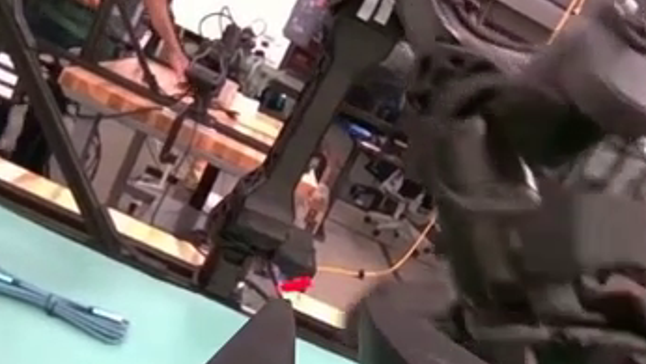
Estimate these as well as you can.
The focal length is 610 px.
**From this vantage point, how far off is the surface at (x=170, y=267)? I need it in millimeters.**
730 millimeters

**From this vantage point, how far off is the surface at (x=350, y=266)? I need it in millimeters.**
3674 millimeters

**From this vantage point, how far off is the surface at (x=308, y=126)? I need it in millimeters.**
650 millimeters

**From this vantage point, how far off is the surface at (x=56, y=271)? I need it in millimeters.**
613 millimeters

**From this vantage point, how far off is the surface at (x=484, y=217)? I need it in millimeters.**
308 millimeters

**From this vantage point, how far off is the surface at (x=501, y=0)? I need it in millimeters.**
4422 millimeters

